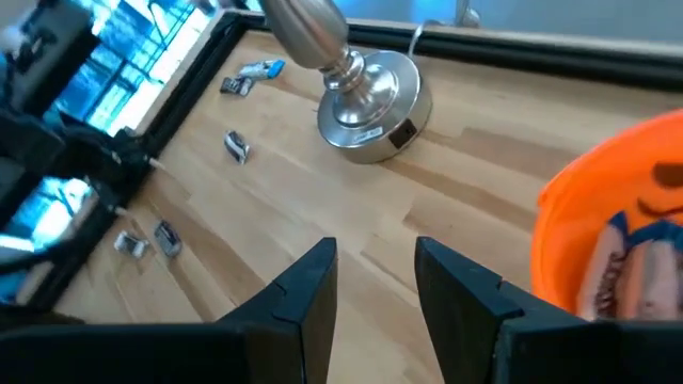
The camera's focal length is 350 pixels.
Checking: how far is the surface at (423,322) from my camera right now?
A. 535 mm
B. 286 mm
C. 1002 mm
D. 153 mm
B
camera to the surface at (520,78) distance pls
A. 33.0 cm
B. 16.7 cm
A
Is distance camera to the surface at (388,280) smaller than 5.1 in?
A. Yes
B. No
B
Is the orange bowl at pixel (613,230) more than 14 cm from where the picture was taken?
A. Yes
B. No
A
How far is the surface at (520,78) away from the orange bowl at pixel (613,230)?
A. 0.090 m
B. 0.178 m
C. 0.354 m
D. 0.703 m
B
